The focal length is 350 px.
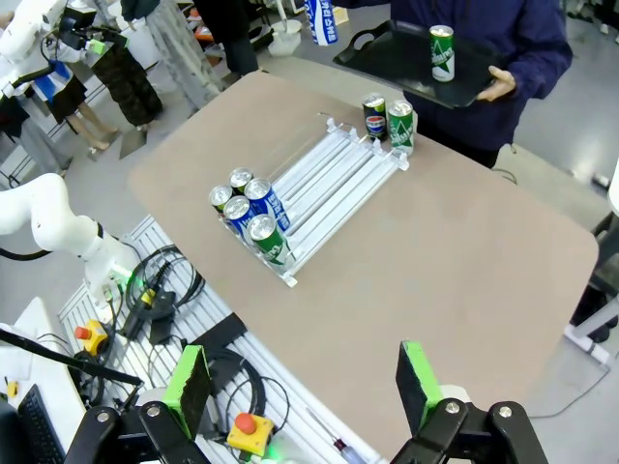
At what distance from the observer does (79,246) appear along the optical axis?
794 mm

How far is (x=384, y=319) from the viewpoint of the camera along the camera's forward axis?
2.011 feet

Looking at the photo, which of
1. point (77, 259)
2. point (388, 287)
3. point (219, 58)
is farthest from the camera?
point (219, 58)

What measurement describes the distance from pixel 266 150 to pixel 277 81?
32.5cm

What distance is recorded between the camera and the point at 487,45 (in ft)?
2.12

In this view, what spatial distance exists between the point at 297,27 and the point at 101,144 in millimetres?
2185

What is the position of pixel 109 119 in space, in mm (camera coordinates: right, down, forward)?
(-2178, -1323, 3232)

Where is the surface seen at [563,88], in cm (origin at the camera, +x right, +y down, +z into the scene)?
(186.5, -112.7, 193.8)

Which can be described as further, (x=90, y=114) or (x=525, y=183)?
(x=90, y=114)

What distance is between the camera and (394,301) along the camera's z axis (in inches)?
24.56

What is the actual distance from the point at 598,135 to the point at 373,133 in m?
2.00

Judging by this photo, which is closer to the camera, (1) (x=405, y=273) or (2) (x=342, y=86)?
(1) (x=405, y=273)

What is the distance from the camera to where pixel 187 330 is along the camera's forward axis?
0.86 m

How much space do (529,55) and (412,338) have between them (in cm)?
66.4

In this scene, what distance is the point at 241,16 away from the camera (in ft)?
7.03

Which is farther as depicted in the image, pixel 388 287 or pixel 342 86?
pixel 342 86

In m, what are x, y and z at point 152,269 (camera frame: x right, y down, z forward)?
(-0.477, 0.085, 0.987)

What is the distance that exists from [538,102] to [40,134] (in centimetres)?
421.9

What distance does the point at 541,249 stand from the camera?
0.59 metres

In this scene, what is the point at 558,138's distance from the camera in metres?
1.75

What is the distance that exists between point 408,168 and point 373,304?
1.077 feet

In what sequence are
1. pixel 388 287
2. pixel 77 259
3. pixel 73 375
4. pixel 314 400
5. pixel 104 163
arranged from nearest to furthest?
pixel 388 287, pixel 314 400, pixel 73 375, pixel 77 259, pixel 104 163

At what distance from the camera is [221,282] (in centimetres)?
73.5
